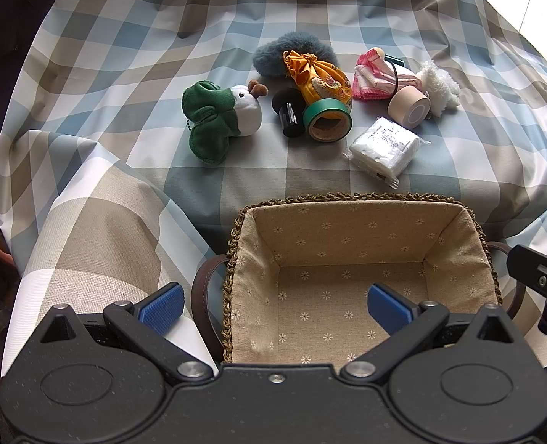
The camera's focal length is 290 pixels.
How far would I have to move to get from the point at (248, 75) to the point at (300, 61) in a straight line, in meters? -> 0.133
How far would I have to move to get from the point at (285, 286) to the point at (391, 318) in a straight line, in meters? -> 0.201
How far would I have to move to get from the point at (94, 292) to the point at (253, 21) in a straight line, in meters? -> 0.555
